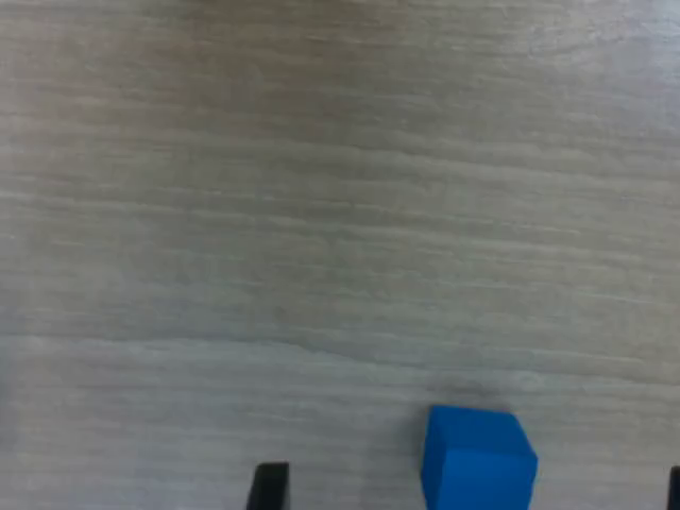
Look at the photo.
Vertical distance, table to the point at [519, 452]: 2.3 cm
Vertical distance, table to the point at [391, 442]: 0.0 cm
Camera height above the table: 18.0 cm
